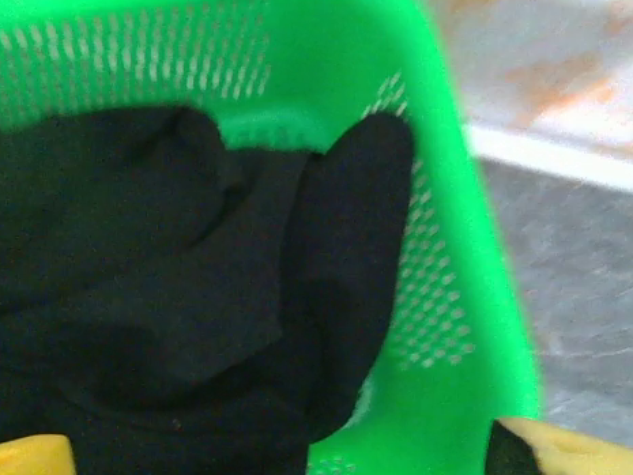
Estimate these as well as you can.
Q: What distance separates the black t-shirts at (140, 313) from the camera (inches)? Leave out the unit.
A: 7.4
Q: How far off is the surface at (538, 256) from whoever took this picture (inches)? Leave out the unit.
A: 12.6
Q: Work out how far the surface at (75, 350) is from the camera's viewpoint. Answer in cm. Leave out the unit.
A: 20.4
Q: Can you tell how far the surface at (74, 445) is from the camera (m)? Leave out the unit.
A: 0.188
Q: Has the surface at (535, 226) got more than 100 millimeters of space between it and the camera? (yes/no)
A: yes
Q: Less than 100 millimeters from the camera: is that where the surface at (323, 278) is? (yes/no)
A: no
